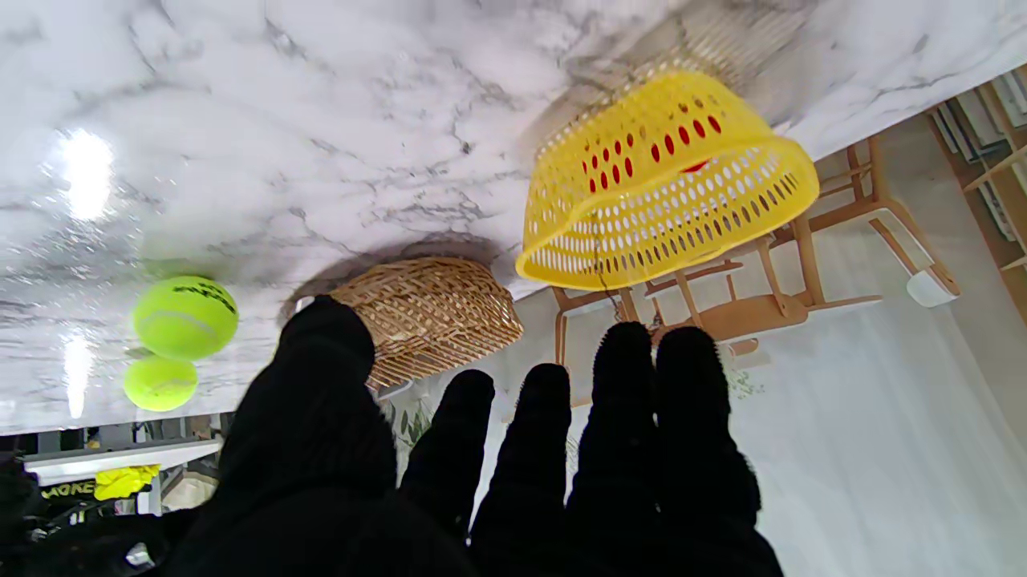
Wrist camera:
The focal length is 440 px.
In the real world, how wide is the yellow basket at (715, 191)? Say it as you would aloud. Thirteen centimetres.
